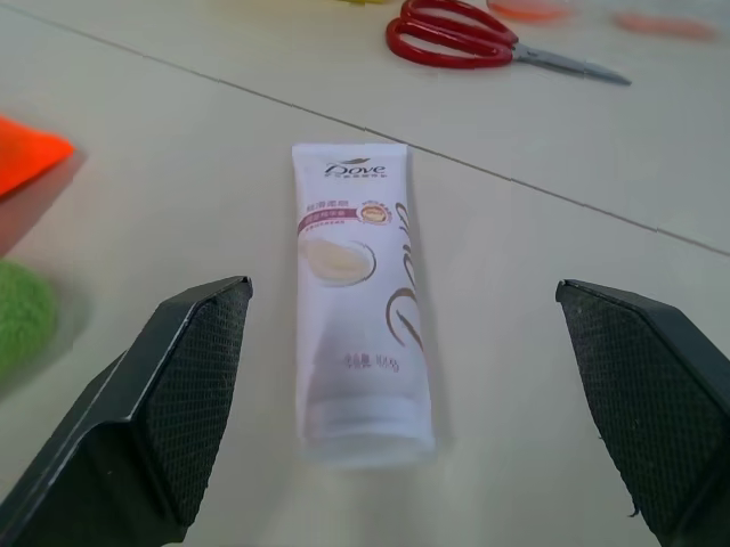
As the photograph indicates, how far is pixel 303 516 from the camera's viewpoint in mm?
129

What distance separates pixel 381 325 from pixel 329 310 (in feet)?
0.06

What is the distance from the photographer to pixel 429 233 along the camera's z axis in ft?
0.67

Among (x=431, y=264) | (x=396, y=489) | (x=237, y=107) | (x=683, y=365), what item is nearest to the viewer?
(x=683, y=365)

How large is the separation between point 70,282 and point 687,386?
0.20 m

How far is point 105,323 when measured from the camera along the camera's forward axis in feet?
0.55

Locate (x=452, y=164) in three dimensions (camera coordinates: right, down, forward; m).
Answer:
(0.049, -0.057, 0.238)

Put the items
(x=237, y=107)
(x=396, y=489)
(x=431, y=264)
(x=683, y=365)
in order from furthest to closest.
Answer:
1. (x=237, y=107)
2. (x=431, y=264)
3. (x=396, y=489)
4. (x=683, y=365)

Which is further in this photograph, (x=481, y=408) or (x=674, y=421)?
(x=481, y=408)

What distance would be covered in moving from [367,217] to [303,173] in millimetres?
46

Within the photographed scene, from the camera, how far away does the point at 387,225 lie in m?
0.19

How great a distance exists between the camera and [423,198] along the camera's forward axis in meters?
0.22

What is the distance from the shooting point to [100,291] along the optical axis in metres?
0.18

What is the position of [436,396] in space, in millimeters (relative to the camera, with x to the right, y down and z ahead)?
(26, 42, 155)

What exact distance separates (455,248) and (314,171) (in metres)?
0.07

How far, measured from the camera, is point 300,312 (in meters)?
0.16

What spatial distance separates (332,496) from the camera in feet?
0.44

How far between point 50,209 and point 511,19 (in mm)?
343

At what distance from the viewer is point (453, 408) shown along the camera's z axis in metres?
0.15

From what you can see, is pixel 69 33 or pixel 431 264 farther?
pixel 69 33

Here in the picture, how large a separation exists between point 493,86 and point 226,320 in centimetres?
27.0

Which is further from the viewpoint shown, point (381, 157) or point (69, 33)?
point (69, 33)

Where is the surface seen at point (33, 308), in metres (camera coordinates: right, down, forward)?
(-0.113, 0.012, 0.154)
